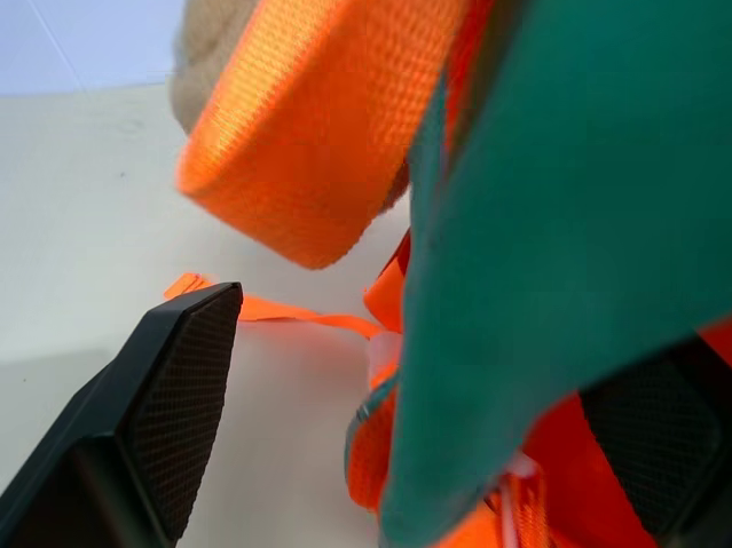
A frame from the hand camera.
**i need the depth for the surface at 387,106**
6.0 cm

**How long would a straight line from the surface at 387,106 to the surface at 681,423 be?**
6.1 cm

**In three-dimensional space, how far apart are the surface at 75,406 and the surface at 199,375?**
2.0 cm

